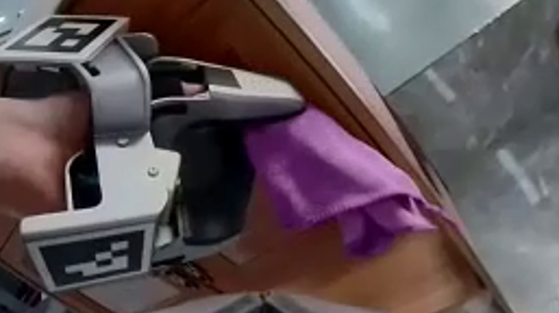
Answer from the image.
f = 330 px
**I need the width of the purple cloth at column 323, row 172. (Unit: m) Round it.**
roughly 0.07 m

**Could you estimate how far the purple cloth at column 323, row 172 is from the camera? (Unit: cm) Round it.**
roughly 21 cm

